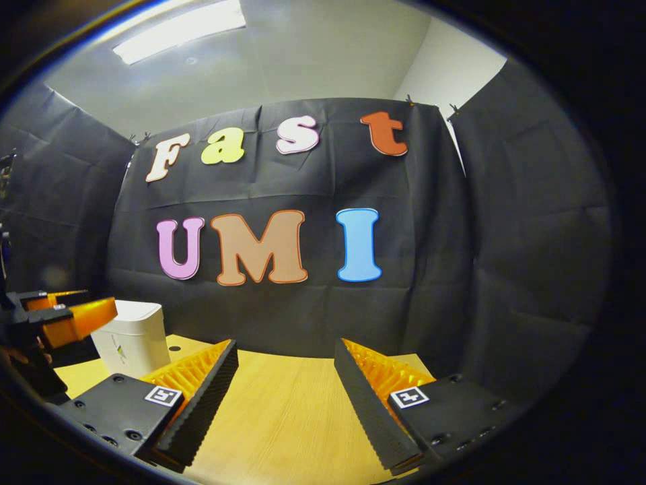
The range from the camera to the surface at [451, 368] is 0.709 metres.
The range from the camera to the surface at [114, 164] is 0.815 metres.
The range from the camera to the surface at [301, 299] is 0.758 metres.
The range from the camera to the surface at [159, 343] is 0.405 metres.
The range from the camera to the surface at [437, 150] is 0.849 metres.
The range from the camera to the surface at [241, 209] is 0.792 metres.
